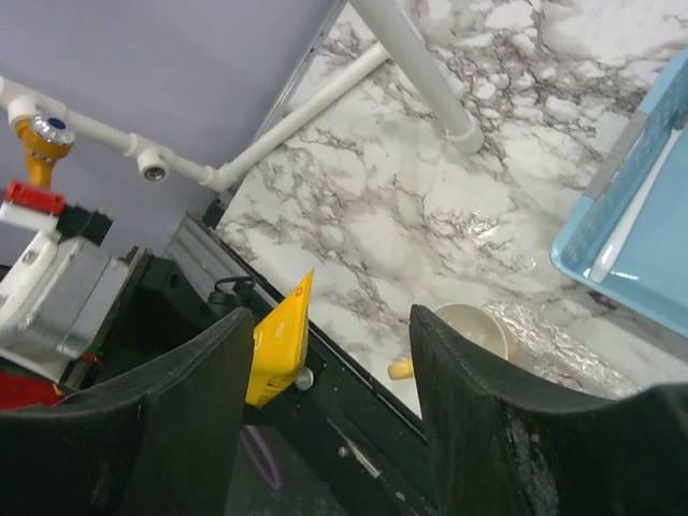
Along the viewing axis, the spot at pixel <100, 98> lies beyond the spot at pixel <155, 346> by 0.307 m.
Seen from the camera, the spot at pixel <524, 167> lies at a depth of 0.460 m.
The estimated distance from the spot at pixel <524, 167> to the spot at pixel <568, 94> is 0.090 m.
The estimated distance from the spot at pixel <155, 346> to the spot at pixel <100, 98> is 0.458 m.
The 3D distance between the spot at pixel <380, 274> and the spot at pixel <145, 233> comes to 0.427 m.
The spot at pixel <568, 94> lies at roughly 0.452 m from the camera.
Of the spot at pixel <569, 470> and the spot at pixel <145, 233>, the more remote from the camera is the spot at pixel <145, 233>.
The spot at pixel <380, 274> lies at roughly 0.525 m from the camera.
